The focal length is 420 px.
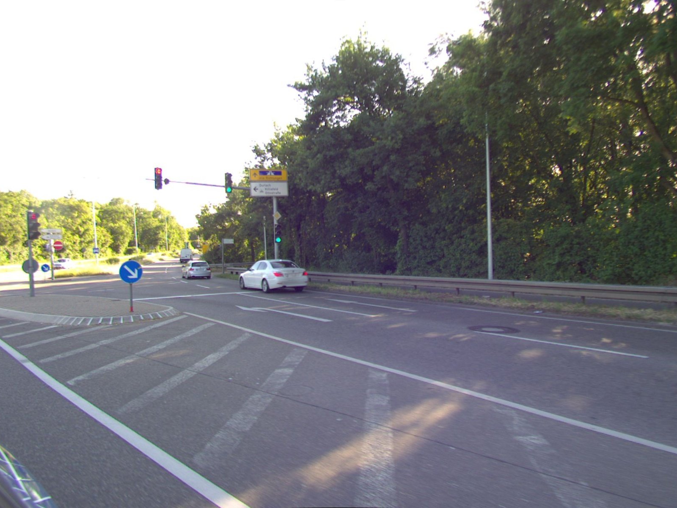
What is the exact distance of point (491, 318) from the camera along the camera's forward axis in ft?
34.8

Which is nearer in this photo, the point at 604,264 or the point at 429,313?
the point at 429,313

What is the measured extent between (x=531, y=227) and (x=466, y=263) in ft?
9.50

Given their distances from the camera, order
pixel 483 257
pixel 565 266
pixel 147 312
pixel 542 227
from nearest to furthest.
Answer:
pixel 147 312
pixel 565 266
pixel 542 227
pixel 483 257

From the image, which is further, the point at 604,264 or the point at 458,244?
the point at 458,244

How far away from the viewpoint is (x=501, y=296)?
1414 cm

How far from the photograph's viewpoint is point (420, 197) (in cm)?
2218

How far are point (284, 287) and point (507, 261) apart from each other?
8755mm

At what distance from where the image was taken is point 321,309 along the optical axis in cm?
1274

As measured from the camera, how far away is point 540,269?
610 inches

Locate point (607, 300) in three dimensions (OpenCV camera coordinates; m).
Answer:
(7.86, 1.31, 12.25)

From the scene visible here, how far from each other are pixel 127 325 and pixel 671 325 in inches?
480

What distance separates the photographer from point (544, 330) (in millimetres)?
8595

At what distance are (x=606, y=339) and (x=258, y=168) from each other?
2610 centimetres

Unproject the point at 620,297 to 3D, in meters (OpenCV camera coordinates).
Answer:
(6.67, 1.00, 9.90)

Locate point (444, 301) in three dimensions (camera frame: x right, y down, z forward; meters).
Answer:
(3.38, 1.48, 13.45)

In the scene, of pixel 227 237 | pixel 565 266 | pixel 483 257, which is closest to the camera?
pixel 565 266

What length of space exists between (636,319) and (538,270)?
671 centimetres

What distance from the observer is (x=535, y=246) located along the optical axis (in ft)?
52.6

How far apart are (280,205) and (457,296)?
53.7 ft

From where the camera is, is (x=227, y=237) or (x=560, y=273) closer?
(x=560, y=273)

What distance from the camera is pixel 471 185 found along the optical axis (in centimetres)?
1773

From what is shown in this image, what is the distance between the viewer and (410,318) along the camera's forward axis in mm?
10643
